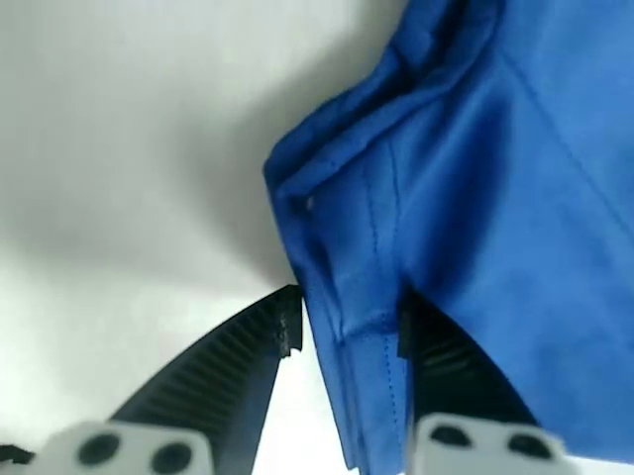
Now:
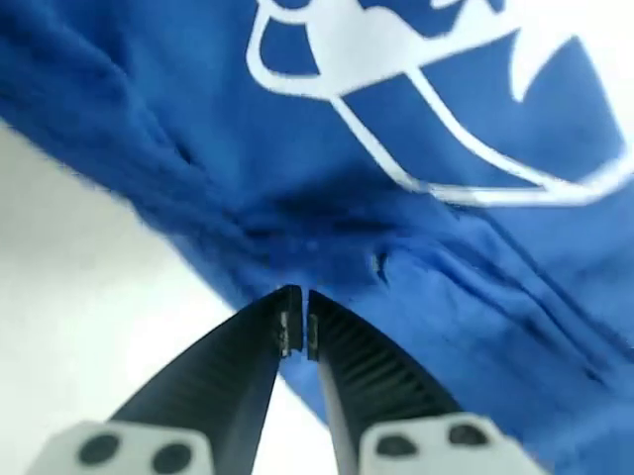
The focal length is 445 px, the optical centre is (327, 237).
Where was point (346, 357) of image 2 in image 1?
on the gripper
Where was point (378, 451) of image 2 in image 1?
on the gripper
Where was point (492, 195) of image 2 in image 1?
out of view
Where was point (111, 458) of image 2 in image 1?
on the gripper
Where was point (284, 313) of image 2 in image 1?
on the gripper
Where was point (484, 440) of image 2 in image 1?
on the gripper
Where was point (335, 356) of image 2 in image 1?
on the gripper
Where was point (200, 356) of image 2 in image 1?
on the gripper
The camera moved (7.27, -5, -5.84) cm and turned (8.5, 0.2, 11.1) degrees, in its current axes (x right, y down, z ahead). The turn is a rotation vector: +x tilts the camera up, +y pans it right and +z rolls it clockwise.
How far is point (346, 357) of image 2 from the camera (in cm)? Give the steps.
In image 1: it moves with the camera, so can't triangulate
Depth ~ 10.2 cm
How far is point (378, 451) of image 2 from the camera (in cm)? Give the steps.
In image 1: it moves with the camera, so can't triangulate
Depth ~ 7.2 cm
